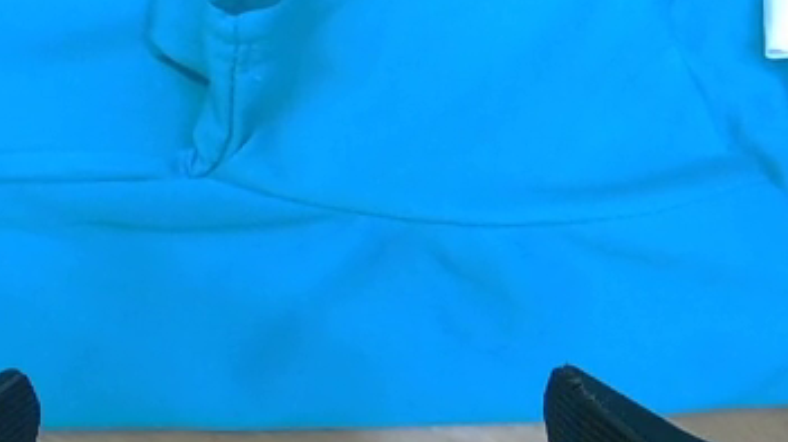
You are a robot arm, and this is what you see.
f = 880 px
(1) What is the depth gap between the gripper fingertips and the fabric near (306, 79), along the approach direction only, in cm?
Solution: Approximately 14.1 cm.
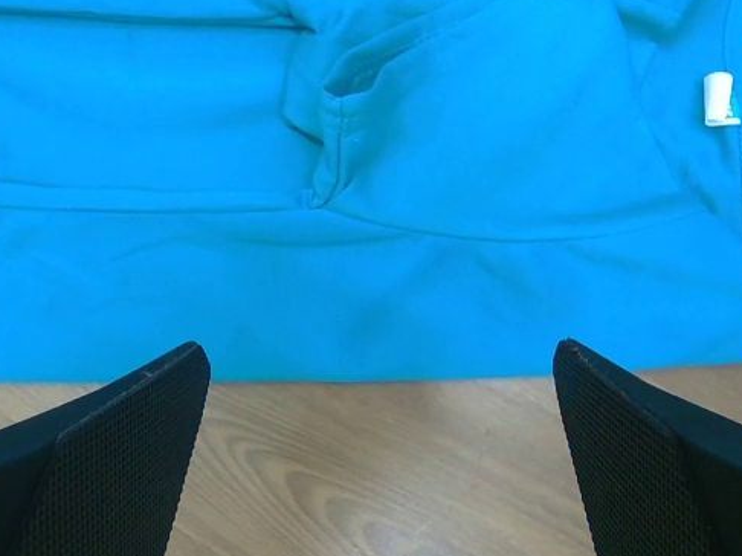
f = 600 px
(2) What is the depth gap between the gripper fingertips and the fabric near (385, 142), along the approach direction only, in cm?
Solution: Approximately 13.8 cm.
